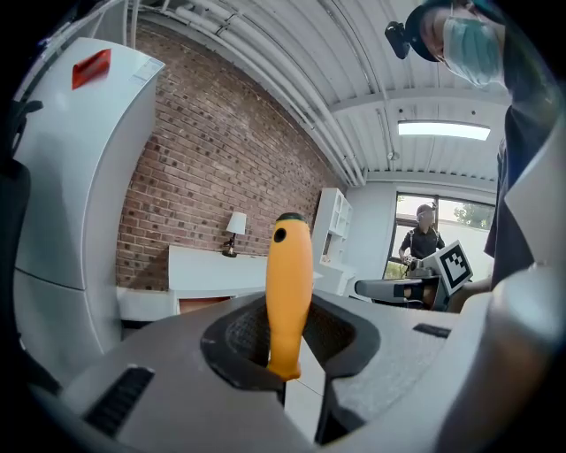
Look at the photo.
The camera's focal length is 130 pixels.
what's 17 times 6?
102
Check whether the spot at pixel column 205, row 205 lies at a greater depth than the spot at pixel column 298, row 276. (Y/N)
Y
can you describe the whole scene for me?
it's a wide fisheye view of a bright room with a brick wall, a white corrugated ceiling and white furniture. a black gripper in the foreground holds something with a yellow-orange handle, and a tall white fridge-like cabinet stands on the left. two people are on the right, one close to the camera and one further back by the windows.
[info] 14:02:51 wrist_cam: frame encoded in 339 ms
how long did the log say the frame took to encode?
339 ms
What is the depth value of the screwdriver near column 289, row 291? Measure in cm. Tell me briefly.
I'd estimate 7 centimeters.
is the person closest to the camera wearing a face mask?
yes, they have a light blue-green mask on.
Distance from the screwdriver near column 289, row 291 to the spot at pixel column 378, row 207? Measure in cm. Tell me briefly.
It comes to 330 centimeters.
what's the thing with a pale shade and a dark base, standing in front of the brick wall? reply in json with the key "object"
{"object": "lamp"}
